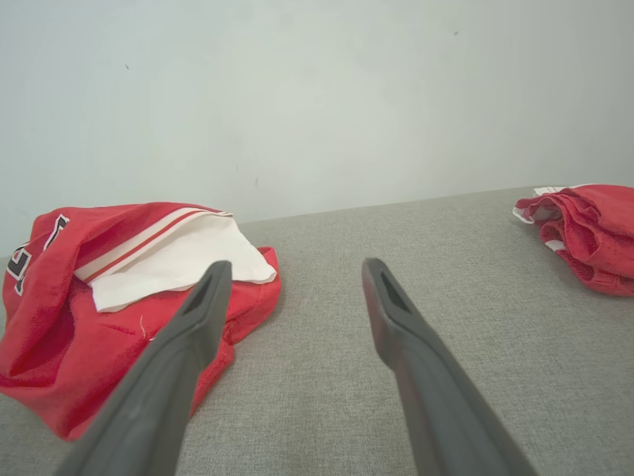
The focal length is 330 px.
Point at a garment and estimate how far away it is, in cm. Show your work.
Pixel: (104, 256)
Endpoints: (41, 417), (198, 206)
Apparent size = sqrt((198 - 41)^2 + (417 - 206)^2) = 263 px
True size: about 18.0 cm
Depth = focal length * true size / apparent size = 330 * 18.0 / 263 = 22.6 cm
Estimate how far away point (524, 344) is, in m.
0.200
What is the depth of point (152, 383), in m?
0.063
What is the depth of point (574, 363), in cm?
18.5
